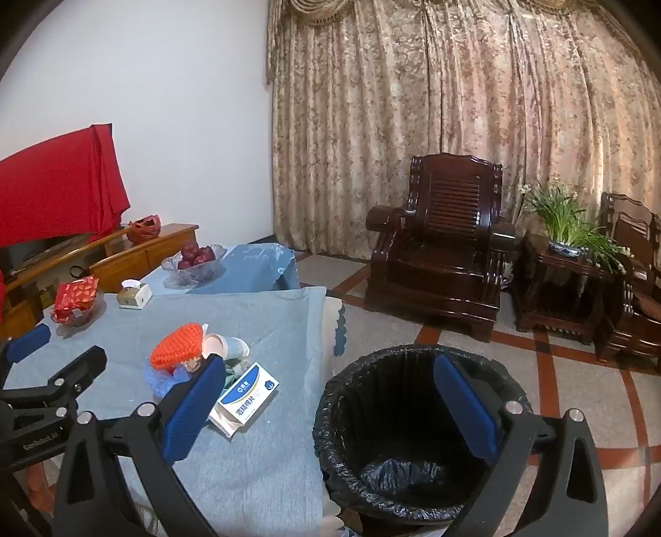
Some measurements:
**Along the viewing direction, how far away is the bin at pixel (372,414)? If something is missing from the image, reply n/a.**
44.6 centimetres

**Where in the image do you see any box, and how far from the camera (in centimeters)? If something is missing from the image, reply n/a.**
(246,397), 33.9 centimetres

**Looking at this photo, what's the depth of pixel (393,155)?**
196.6 centimetres

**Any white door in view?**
No

